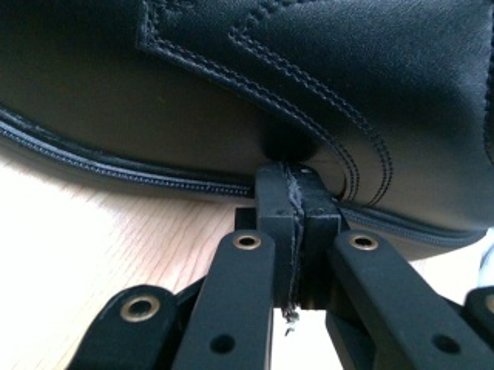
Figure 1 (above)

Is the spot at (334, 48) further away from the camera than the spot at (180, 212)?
no
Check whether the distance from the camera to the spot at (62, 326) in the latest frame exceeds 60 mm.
yes
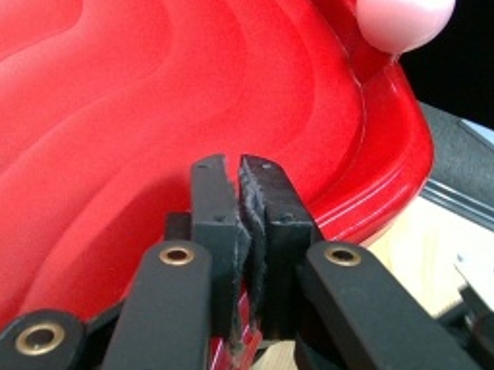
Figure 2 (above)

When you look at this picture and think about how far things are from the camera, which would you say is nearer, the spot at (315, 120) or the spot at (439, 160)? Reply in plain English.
Between the spot at (439, 160) and the spot at (315, 120), the nearer to the camera turns out to be the spot at (315, 120).
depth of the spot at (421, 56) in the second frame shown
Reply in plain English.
The spot at (421, 56) in the second frame shown sits 969 mm from the camera.
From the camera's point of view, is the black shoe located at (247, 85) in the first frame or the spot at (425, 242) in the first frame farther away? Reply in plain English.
When the spot at (425, 242) in the first frame and the black shoe located at (247, 85) in the first frame are compared by camera distance, the farther is the spot at (425, 242) in the first frame.
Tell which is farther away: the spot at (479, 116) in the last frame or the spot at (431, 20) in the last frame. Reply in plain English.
Of the pair the spot at (479, 116) in the last frame and the spot at (431, 20) in the last frame, the one farther out is the spot at (479, 116) in the last frame.
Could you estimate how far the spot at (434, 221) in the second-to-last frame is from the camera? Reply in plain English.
The distance between the lens and the spot at (434, 221) in the second-to-last frame is 120 mm.
